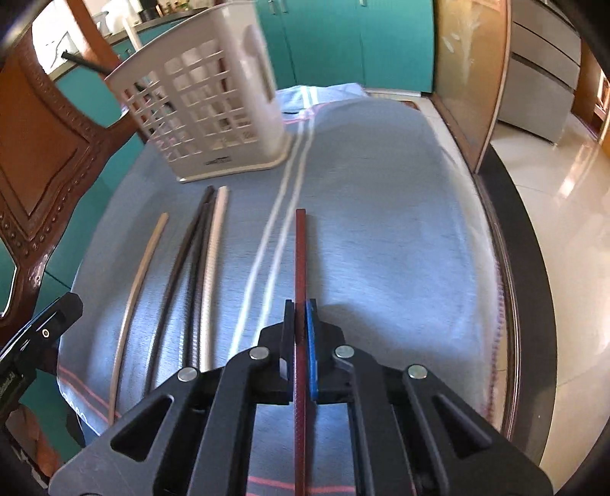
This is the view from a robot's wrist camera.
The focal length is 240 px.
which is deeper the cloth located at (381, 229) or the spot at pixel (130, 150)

When the cloth located at (381, 229) and the spot at pixel (130, 150) are compared by camera distance, the farther is the spot at pixel (130, 150).

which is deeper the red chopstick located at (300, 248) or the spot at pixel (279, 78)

When the red chopstick located at (300, 248) and the spot at pixel (279, 78) are compared by camera distance, the farther is the spot at pixel (279, 78).

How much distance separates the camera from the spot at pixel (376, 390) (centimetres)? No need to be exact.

The spot at pixel (376, 390) has a depth from the camera of 6cm.

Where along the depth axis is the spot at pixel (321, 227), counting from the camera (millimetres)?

The camera sees the spot at pixel (321, 227) at a depth of 159mm.

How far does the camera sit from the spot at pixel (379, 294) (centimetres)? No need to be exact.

The depth of the spot at pixel (379, 294) is 12cm.

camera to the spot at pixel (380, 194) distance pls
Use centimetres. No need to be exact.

Looking through the camera, the spot at pixel (380, 194) is about 16cm away.

